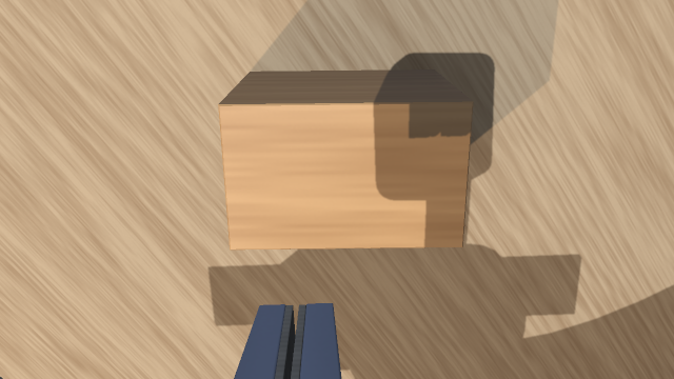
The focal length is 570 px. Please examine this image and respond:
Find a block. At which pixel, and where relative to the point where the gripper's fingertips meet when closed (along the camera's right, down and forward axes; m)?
(345, 160), offset (0.010, -0.035, 0.041)

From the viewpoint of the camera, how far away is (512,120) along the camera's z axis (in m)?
0.207

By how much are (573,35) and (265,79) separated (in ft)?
0.349

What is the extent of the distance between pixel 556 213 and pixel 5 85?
206mm

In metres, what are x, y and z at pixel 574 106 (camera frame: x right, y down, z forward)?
(0.085, -0.030, 0.206)

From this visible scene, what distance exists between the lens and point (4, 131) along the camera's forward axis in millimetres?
207

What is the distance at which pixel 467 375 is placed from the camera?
24.4 centimetres

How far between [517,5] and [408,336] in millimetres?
134

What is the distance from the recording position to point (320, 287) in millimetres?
230

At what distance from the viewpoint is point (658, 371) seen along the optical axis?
0.244 m

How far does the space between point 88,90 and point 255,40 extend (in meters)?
0.062

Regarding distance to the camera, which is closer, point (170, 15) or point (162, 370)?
point (170, 15)

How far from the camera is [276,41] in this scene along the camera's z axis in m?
0.197

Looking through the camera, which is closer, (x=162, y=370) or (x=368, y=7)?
(x=368, y=7)

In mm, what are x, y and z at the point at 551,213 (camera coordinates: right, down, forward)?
(82, 9, 220)

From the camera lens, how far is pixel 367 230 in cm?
15.6

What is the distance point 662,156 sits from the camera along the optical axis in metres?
0.212
